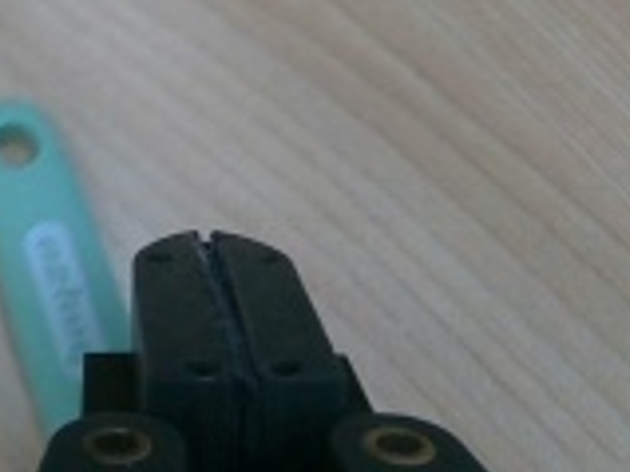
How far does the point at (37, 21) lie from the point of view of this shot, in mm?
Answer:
142 mm.
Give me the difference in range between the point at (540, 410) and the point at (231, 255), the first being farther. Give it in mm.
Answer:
51 mm.
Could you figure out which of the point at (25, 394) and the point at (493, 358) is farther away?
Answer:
The point at (493, 358).
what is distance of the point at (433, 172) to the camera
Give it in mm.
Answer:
159 mm.
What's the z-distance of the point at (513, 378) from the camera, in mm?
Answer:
152 mm.
